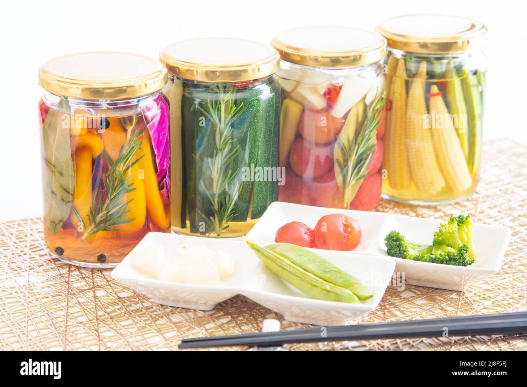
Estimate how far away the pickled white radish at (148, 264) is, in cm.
73.0
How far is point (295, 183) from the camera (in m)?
0.833
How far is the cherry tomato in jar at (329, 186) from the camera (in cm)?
82.8
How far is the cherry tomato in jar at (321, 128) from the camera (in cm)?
81.0
